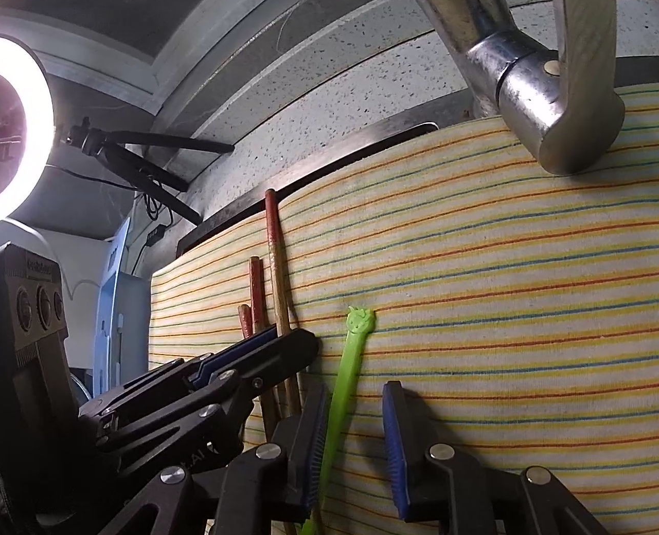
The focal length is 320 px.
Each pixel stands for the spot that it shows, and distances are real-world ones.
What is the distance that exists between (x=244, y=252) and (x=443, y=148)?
145mm

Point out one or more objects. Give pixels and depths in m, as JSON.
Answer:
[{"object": "cloth", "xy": [558, 312], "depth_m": 0.085}, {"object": "sticks", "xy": [279, 281], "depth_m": 0.175}, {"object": "green plastic utensil", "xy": [347, 363], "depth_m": 0.133}]

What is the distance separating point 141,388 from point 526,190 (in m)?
0.199

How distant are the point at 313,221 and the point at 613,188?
14.7 cm

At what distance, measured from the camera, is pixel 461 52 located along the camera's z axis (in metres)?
0.108

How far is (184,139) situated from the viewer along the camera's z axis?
33.0 cm

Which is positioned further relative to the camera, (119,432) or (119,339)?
(119,339)

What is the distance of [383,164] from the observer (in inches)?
5.96

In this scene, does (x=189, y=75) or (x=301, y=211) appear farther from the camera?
(x=189, y=75)

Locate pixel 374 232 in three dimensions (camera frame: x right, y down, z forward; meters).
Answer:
(0.020, -0.016, 0.145)

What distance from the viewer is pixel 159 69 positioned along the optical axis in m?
0.357

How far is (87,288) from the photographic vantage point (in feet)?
1.763

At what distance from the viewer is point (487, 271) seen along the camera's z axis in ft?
0.349

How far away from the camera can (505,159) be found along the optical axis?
11.1 cm

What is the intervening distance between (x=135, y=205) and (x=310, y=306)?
455mm

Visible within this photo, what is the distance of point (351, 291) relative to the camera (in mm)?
144

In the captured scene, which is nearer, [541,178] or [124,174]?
[541,178]

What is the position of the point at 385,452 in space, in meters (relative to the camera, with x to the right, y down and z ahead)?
(0.022, 0.075, 0.112)
